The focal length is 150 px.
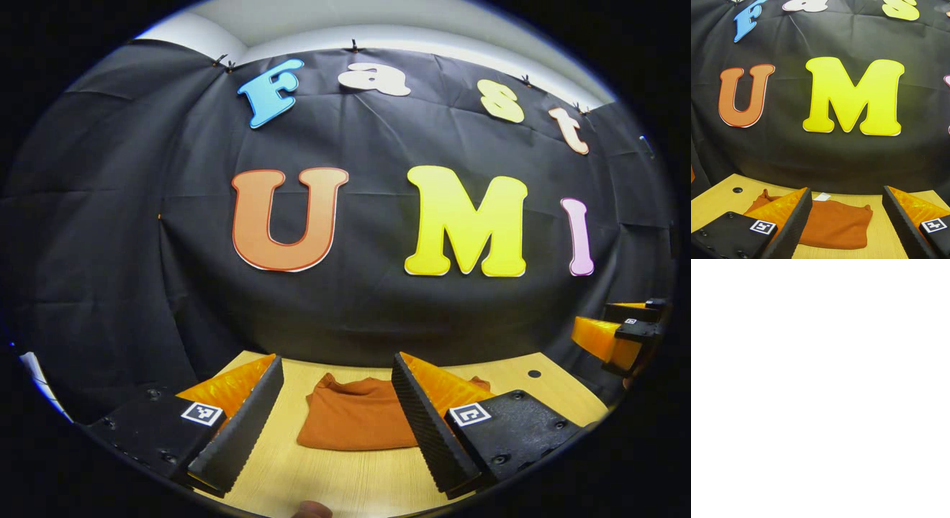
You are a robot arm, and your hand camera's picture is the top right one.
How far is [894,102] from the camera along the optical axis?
0.493 m

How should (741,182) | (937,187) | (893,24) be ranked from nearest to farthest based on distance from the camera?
(893,24) → (937,187) → (741,182)

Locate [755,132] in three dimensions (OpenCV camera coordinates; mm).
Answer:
(-289, 15, 624)

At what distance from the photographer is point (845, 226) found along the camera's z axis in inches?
16.92

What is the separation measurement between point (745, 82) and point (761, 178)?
55.5 cm

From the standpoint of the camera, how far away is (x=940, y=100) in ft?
1.503

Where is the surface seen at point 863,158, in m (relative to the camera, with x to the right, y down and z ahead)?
(0.161, 0.127, 0.550)

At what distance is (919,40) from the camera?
0.442m

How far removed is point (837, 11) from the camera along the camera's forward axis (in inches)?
19.58

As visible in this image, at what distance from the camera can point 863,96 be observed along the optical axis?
20.18 inches

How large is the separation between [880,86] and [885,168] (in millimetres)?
370

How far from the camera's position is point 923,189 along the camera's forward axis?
57.4 centimetres

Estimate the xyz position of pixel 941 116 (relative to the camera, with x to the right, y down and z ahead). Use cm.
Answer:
(48.4, -5.5, 46.5)

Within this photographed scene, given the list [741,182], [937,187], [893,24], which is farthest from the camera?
[741,182]

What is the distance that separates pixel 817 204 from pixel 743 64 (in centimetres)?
78.1

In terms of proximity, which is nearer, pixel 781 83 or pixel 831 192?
pixel 781 83

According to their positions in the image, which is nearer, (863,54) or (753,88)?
(863,54)

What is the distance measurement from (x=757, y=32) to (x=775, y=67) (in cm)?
28.4

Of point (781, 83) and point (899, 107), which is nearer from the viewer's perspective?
point (899, 107)

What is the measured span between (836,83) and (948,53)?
1.842 feet

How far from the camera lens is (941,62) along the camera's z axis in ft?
1.420

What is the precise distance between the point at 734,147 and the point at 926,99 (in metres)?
0.901

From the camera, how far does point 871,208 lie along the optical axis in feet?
1.805
